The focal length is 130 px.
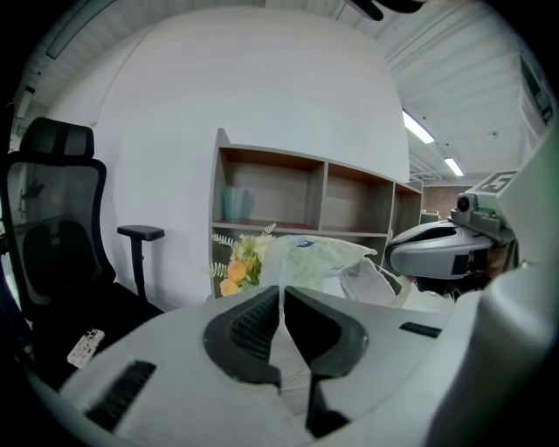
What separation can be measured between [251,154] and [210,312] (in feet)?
1.278

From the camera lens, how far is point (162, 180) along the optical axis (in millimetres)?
399

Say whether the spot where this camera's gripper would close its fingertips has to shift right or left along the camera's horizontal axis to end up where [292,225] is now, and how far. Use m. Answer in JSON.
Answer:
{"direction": "right", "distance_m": 0.031}

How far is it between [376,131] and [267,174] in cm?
61.5

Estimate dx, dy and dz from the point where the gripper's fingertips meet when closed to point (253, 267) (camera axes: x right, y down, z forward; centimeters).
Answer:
(-5.9, 3.4, 13.5)

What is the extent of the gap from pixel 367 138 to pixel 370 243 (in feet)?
1.626

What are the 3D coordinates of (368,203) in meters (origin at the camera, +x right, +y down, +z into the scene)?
(0.405, -0.085, 0.540)

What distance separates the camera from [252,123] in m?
0.423

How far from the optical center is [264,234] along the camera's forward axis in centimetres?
34.7

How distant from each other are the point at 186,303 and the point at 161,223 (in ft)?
1.250

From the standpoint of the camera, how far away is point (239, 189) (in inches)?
15.14

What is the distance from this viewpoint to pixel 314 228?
406 millimetres

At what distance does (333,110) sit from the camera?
0.459 meters

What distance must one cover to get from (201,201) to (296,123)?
1.545 feet

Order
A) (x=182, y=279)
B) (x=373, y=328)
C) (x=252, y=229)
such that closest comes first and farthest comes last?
(x=373, y=328), (x=252, y=229), (x=182, y=279)

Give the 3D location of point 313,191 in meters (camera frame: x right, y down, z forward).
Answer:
(0.112, -0.105, 0.435)

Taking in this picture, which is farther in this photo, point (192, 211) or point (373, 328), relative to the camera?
point (192, 211)

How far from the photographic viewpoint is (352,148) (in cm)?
49.6

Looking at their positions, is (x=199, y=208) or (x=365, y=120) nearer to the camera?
(x=199, y=208)

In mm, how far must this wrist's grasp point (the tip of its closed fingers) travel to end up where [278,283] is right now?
10

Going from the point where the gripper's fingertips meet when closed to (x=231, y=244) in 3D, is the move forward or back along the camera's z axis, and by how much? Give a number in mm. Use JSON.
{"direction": "forward", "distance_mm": 162}

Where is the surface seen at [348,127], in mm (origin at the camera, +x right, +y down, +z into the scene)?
(306, -431, 480)

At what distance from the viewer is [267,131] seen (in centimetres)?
43.6

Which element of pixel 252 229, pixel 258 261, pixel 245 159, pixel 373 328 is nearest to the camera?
pixel 373 328

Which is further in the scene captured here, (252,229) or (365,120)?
(365,120)

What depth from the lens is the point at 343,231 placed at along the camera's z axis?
0.409m

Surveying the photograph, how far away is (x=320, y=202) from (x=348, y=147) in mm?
346
